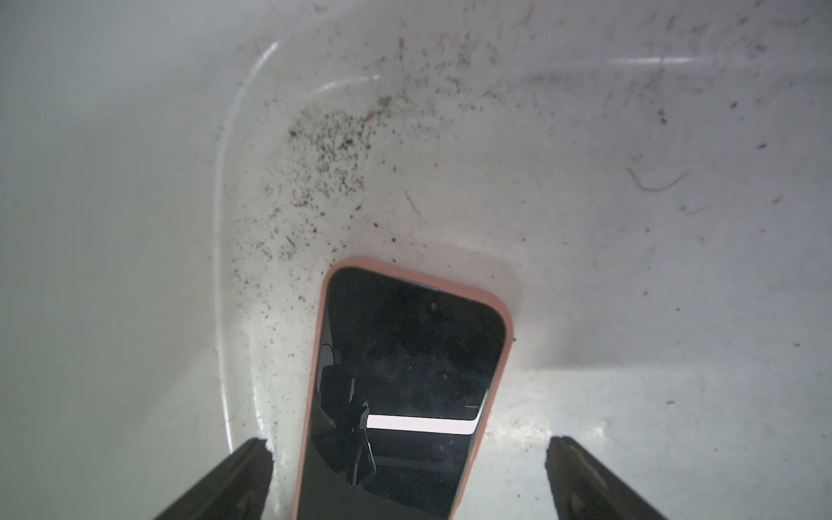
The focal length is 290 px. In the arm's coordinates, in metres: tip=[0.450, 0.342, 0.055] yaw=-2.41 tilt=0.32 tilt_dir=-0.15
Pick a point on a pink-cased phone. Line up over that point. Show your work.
Pink-cased phone: at (368, 264)
Where the gripper would land: (428, 381)
Offset right in the image ~ -0.025 m
Offset up in the image ~ 0.048 m
Image right, in the arm's axes = (cos(yaw), sin(yaw)) = (cos(-2.41), sin(-2.41)) = (-0.744, -0.668)
Image up, in the arm's axes = (-sin(yaw), cos(yaw)) = (0.668, -0.744)
Move = offset right * image right + offset up * image up = -0.025 * (-0.744, -0.668) + 0.048 * (0.668, -0.744) = (0.051, -0.019) m
Goal = tip + move = (0.450, 0.342) + (0.051, -0.019) = (0.501, 0.323) m
Distance to move = sqrt(0.051**2 + (-0.019)**2) = 0.054 m
Lined up before moving (within 0.02 m)? 0.054 >= 0.02, so no
